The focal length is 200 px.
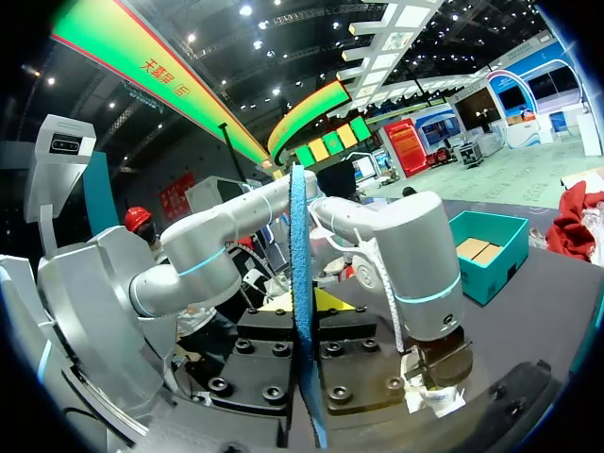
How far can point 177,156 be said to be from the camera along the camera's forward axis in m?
6.514

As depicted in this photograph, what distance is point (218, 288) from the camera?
343 millimetres

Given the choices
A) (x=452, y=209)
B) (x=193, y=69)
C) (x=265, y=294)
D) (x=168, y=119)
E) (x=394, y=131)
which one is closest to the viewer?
(x=265, y=294)

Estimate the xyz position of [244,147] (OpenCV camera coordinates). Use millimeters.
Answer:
(-2454, -2772, 7387)

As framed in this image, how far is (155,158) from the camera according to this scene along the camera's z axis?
20.420 ft

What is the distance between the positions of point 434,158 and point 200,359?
898.0 cm

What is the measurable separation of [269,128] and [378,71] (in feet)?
17.232

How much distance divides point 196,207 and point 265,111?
186.17 inches

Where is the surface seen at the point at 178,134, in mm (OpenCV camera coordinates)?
(-4779, -3102, 5927)

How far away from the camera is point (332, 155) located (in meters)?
7.945

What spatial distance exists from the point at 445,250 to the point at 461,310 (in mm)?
102

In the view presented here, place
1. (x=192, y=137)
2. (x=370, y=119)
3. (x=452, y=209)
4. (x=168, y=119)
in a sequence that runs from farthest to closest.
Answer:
(x=370, y=119)
(x=192, y=137)
(x=168, y=119)
(x=452, y=209)

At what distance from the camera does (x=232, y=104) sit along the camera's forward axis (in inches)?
233.30

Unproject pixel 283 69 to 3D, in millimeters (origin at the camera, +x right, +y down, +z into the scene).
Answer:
(-762, -4910, 5302)

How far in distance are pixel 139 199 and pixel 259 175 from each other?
543.2cm

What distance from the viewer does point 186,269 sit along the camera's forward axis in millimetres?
317

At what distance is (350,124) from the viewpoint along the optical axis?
776.0 cm

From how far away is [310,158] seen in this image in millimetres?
7991

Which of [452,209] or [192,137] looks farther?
[192,137]

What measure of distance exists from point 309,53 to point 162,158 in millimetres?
6761

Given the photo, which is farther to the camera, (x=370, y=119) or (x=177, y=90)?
(x=370, y=119)

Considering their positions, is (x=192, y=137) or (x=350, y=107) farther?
(x=350, y=107)

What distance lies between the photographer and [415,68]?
6.010m
